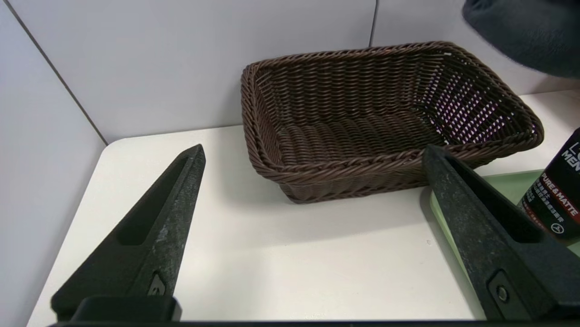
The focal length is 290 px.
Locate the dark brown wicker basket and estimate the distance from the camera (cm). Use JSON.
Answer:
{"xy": [385, 122], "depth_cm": 43.2}

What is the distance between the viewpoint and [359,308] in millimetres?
275

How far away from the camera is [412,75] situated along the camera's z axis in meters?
0.41

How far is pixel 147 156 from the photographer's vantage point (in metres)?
0.42

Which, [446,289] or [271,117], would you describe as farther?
[271,117]

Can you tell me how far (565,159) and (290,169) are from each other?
0.779 ft

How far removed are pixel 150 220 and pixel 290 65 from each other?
1.108ft

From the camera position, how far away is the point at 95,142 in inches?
17.04

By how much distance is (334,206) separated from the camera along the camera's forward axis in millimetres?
352

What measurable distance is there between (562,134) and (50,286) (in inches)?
26.68

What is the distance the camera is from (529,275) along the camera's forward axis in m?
0.07

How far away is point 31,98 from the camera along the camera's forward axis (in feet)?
1.07

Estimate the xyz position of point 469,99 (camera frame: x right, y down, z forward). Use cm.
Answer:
(23.1, -7.9, 36.7)

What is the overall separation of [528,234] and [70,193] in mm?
450

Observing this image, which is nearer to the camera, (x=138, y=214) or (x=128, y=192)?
(x=138, y=214)

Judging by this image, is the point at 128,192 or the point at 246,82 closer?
the point at 246,82

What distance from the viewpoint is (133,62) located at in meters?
0.37

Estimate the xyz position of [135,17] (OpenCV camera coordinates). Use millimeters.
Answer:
(-174, -165, 332)
